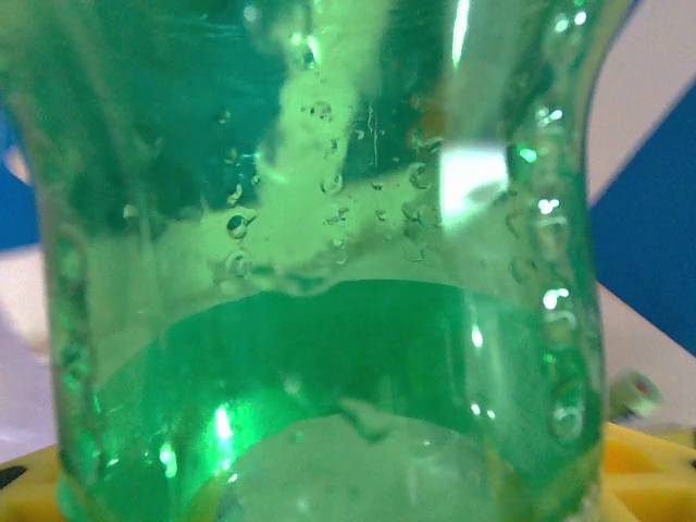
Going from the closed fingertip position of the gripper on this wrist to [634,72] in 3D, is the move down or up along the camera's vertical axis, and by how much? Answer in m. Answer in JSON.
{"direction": "up", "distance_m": 0.288}

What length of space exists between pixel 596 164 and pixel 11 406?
0.78m

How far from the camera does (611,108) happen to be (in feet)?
1.96

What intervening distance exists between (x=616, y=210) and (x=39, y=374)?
2.507 feet

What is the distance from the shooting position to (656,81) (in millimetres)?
556

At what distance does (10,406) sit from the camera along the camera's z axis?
16.03 inches

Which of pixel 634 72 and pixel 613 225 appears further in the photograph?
pixel 613 225

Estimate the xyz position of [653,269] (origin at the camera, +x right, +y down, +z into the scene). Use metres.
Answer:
(0.439, 0.013, 0.611)

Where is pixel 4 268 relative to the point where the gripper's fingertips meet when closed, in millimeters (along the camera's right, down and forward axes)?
(-310, -28, 286)

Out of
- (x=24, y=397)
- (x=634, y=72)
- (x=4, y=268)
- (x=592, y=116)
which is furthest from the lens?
(x=592, y=116)

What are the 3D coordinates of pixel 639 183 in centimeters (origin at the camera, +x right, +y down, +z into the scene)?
(41.0, -10.9, 59.6)

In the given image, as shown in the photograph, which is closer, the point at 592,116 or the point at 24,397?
the point at 24,397

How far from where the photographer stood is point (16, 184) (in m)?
0.34

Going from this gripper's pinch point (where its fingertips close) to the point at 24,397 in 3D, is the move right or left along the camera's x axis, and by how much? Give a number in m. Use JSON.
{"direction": "left", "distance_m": 0.321}

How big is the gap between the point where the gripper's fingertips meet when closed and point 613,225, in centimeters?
67.4

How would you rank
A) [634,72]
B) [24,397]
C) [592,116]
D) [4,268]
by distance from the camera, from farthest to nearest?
[592,116] > [634,72] > [24,397] > [4,268]

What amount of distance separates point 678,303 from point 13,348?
0.83 meters

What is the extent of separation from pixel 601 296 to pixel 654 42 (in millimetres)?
358

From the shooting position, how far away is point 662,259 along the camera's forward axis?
599mm

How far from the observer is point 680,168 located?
56.1 cm

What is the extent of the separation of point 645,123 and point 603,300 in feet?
0.87

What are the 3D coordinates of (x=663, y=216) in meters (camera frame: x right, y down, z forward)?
(0.437, -0.060, 0.587)

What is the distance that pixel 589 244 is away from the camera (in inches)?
26.03

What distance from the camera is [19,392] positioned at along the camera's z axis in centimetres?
42.0

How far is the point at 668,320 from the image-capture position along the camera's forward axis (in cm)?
61.1

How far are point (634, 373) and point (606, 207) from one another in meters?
0.24
